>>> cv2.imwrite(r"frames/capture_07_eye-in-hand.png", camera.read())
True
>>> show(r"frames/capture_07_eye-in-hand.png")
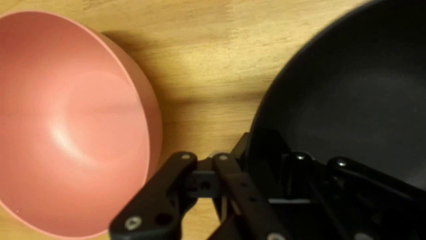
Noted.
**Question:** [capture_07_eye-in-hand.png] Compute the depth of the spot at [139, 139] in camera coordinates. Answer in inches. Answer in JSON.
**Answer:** {"result_in": 9.2}

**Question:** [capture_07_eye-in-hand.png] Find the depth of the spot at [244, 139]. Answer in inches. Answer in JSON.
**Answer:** {"result_in": 6.1}

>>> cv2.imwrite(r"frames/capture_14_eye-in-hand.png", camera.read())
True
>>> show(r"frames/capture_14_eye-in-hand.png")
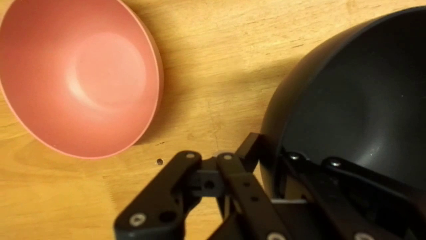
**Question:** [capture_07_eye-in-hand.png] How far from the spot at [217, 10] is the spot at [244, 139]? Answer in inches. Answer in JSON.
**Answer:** {"result_in": 4.3}

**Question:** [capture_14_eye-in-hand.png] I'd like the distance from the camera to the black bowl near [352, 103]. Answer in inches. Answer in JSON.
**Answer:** {"result_in": 7.8}

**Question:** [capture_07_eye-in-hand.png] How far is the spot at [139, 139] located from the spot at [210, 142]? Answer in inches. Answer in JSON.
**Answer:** {"result_in": 2.7}

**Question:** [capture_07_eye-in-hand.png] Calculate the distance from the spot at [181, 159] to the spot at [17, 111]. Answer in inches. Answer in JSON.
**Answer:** {"result_in": 7.9}

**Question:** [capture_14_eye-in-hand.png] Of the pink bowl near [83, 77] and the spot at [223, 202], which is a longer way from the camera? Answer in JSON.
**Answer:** {"result": "pink bowl near [83, 77]"}

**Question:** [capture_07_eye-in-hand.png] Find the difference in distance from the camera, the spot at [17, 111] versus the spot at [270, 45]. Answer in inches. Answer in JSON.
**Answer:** {"result_in": 1.4}

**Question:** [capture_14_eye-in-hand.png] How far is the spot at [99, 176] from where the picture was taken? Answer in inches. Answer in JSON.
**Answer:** {"result_in": 13.5}

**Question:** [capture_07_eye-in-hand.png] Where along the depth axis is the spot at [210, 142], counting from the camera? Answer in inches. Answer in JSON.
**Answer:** {"result_in": 8.7}

